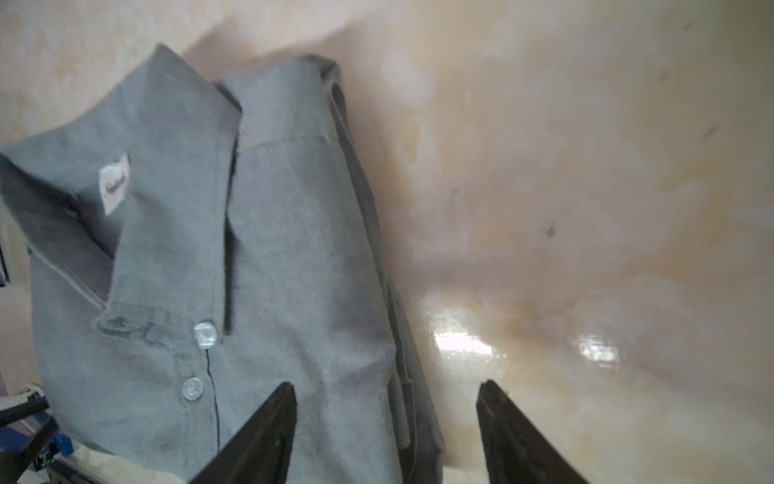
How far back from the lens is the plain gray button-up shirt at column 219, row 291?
Maybe 12.2 cm.
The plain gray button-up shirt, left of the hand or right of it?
Confirmed: left.
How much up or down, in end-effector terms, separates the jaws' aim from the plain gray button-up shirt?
Estimate: 1.4 cm up.
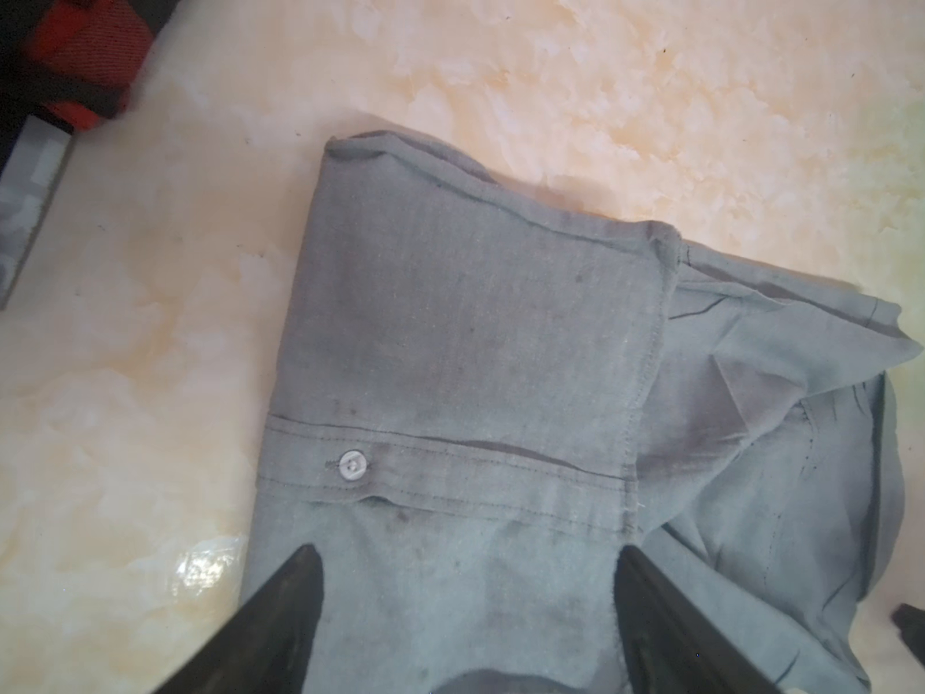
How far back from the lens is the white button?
Maybe 16.6 cm.
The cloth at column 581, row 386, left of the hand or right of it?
Confirmed: right.
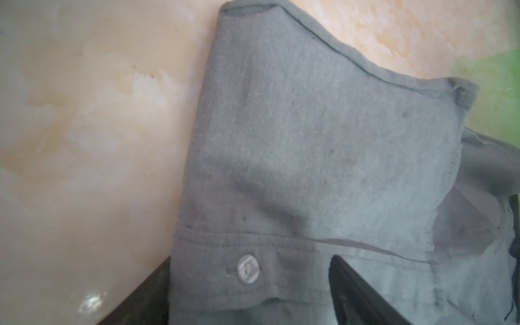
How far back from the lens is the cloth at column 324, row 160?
Maybe 10.7 cm.
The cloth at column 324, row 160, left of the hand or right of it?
Confirmed: right.
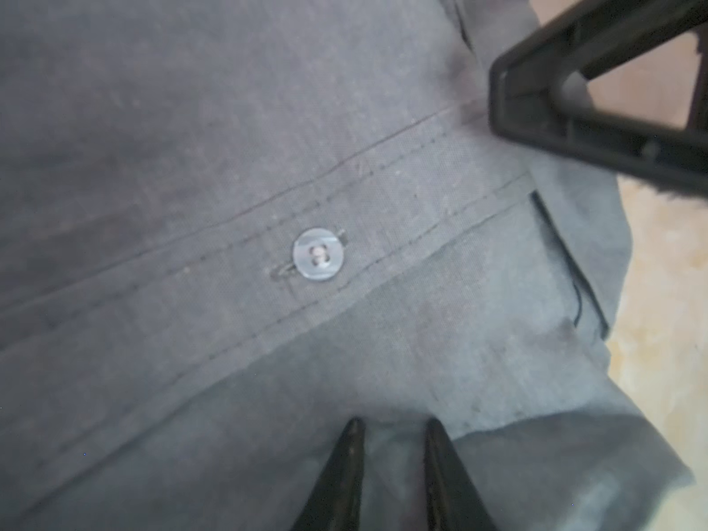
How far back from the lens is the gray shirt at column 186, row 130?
Maybe 7.9 cm.
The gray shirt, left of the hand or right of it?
Confirmed: left.
